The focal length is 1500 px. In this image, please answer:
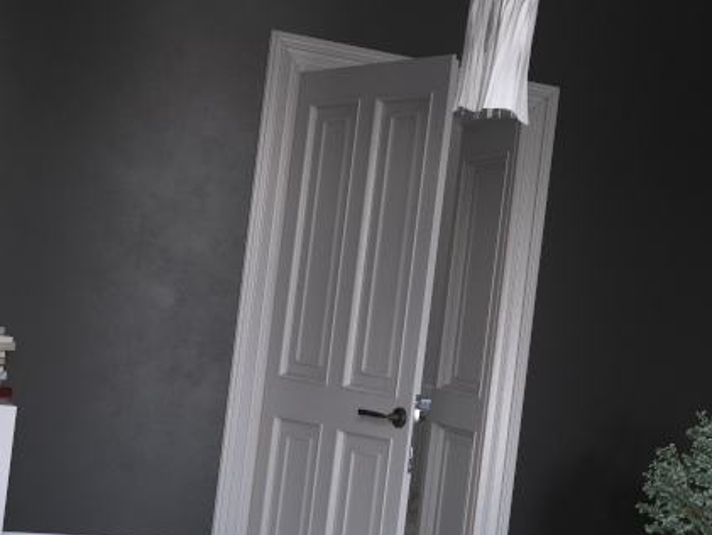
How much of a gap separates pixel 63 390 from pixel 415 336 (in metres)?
1.55

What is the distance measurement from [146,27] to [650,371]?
9.32 ft

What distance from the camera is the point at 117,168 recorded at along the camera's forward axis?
6.34 m

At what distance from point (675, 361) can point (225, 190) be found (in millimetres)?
2365

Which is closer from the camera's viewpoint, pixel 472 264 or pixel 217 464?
pixel 217 464

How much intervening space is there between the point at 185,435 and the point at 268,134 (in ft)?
4.36

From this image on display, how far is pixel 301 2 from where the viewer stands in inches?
260

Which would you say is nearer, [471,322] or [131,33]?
[131,33]

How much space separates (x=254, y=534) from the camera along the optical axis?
6471mm

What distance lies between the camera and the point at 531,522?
22.9ft

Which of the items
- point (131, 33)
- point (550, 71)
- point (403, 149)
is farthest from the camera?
point (550, 71)

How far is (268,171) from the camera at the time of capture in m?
6.52

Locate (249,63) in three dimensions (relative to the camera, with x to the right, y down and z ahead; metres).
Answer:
(-0.45, -0.87, 6.53)

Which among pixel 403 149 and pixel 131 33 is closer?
pixel 403 149

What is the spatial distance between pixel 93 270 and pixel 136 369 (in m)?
0.45

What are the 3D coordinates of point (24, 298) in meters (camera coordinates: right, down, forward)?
(-1.33, 0.13, 6.22)

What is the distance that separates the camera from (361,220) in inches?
239

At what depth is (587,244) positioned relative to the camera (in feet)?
23.2

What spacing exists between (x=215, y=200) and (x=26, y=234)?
787 millimetres

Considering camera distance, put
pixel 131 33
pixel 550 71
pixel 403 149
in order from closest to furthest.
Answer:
pixel 403 149, pixel 131 33, pixel 550 71

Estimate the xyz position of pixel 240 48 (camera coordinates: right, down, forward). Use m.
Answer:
(-0.48, -0.93, 6.51)

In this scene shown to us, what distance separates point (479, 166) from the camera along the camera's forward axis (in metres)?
7.45

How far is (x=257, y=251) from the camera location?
651 centimetres
